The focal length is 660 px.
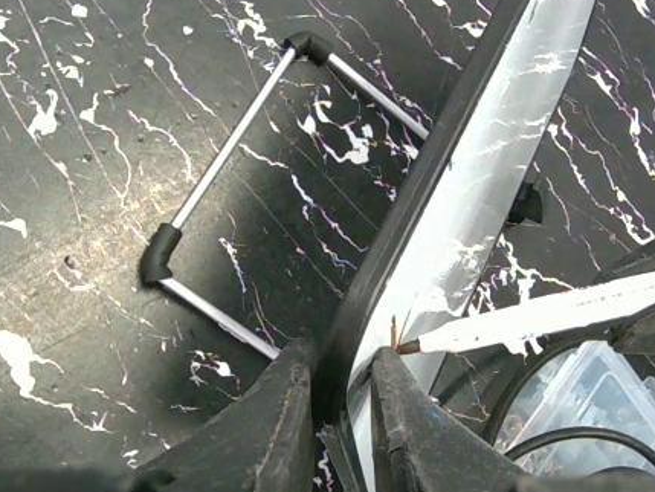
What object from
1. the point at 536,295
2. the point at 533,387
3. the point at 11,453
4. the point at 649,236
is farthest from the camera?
the point at 649,236

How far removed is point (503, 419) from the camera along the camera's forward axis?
32.6 cm

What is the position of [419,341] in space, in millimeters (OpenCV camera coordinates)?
(23, 24, 163)

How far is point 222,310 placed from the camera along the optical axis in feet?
0.994

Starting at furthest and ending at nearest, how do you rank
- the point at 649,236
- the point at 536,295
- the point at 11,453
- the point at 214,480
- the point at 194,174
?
1. the point at 649,236
2. the point at 536,295
3. the point at 194,174
4. the point at 11,453
5. the point at 214,480

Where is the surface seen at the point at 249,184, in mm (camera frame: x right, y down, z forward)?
(-37, -29, 322)

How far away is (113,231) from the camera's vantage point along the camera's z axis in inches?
11.43

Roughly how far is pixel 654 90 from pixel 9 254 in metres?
0.433

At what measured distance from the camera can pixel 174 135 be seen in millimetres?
311

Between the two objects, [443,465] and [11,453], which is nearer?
[443,465]

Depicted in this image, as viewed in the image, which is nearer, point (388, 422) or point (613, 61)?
point (388, 422)

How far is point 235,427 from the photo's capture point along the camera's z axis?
0.093 m

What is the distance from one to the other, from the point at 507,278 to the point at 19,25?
27.7 cm

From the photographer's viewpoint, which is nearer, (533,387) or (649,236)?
(533,387)

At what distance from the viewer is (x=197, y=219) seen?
0.308m

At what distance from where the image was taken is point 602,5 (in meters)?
0.466

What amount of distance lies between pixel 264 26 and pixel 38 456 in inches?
8.94

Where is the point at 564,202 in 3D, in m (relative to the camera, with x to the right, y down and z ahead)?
(0.149, -0.027, 0.411)

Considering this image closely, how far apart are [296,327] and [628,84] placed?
309 millimetres

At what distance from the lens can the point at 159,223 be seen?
0.299 m

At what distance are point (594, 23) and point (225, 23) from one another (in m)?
0.271

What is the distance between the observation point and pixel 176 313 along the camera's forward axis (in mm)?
294

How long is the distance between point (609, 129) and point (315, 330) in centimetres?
26.1
